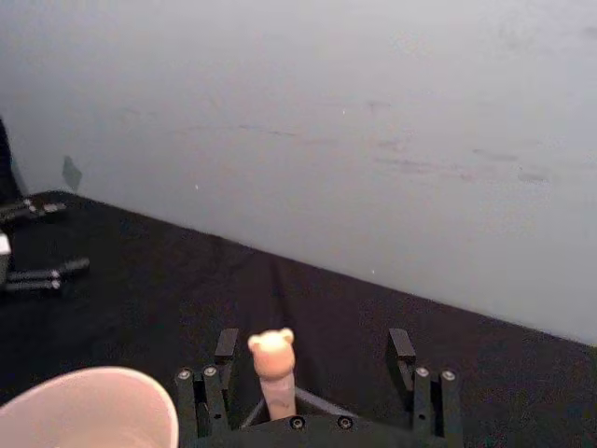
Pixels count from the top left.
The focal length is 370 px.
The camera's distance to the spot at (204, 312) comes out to 42.9 cm.
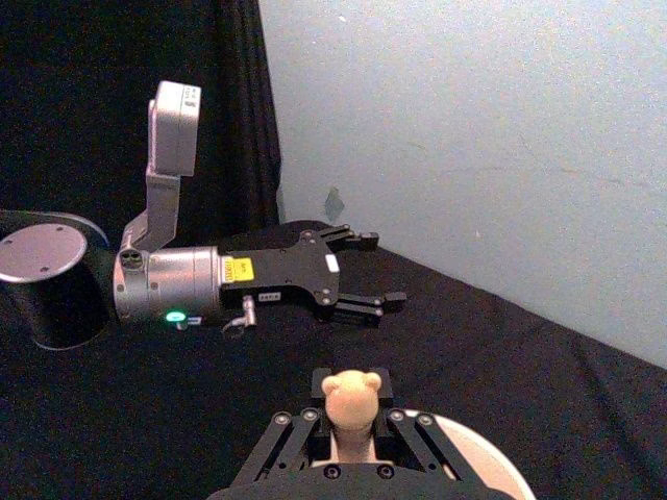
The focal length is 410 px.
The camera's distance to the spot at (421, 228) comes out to 65.3 cm.
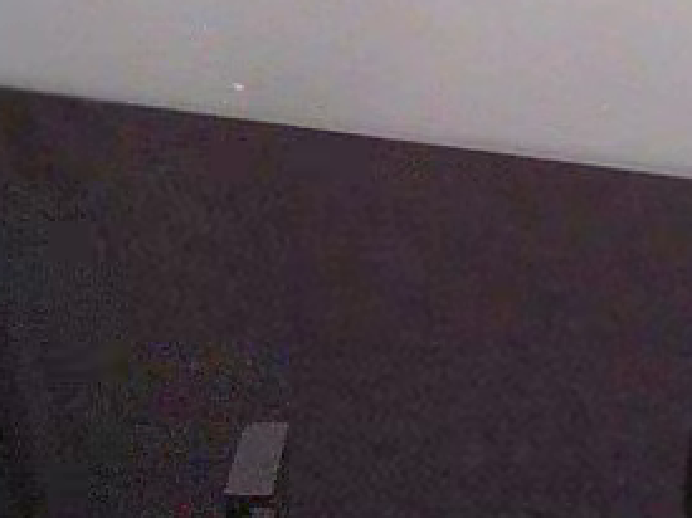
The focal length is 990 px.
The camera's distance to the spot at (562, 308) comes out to 34.2 cm.
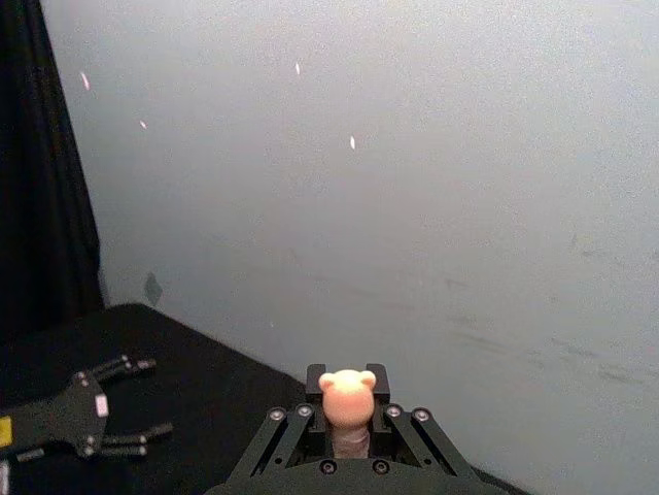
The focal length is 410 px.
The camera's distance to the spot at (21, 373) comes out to 64.7 cm.
